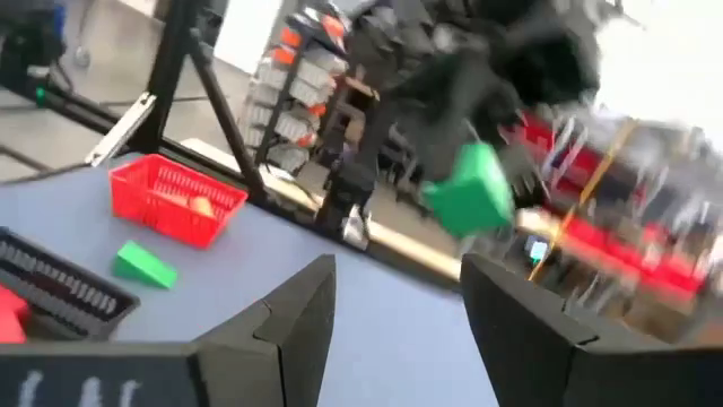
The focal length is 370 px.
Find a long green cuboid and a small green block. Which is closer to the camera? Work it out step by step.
Long green cuboid: at (470, 202), depth ~ 16.4 cm
Small green block: at (139, 266), depth ~ 38.3 cm
Compare the depths: 16.4 < 38.3
Closer: long green cuboid
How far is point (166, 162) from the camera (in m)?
0.543
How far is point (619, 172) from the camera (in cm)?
361.9
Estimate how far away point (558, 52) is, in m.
0.212
